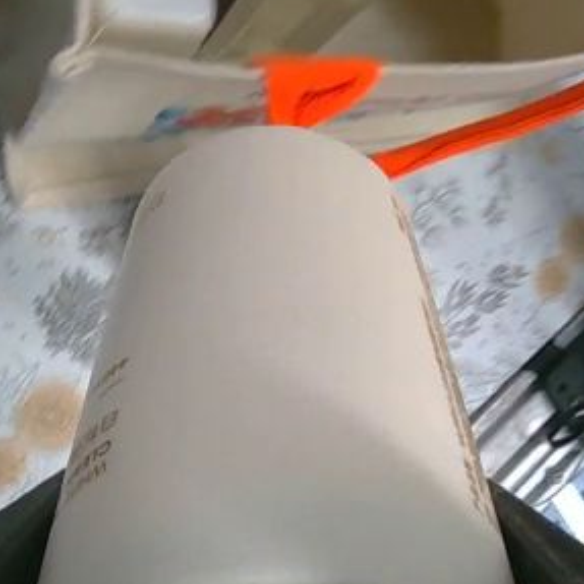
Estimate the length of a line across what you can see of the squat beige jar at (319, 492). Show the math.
Physical size ≈ 5.9 cm
Edges: (60, 492), (489, 492)
Size in the image = 489 − 60 = 429 px
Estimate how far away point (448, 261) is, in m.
0.54
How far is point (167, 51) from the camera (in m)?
0.32
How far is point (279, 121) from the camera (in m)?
0.24
